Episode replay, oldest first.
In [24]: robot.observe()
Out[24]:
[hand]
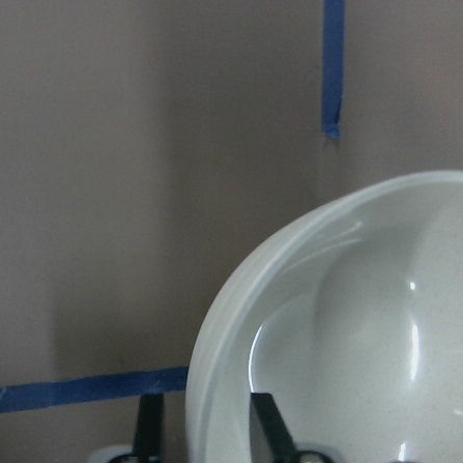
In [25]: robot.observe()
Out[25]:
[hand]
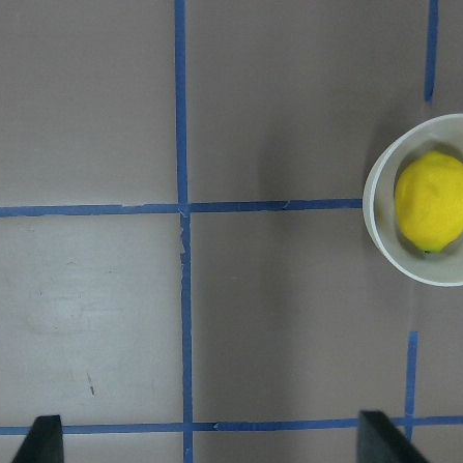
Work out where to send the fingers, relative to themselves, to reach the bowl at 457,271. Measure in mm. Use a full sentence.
In the tool frame, the bowl at 457,271 is offset from the fingertips by 254 mm to the right, 5 mm up and 293 mm forward.
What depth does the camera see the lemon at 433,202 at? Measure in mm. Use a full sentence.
The depth of the lemon at 433,202 is 432 mm.
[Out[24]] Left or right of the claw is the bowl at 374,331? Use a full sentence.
To reach the bowl at 374,331, the hand has to go right.
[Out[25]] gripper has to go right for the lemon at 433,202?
Yes.
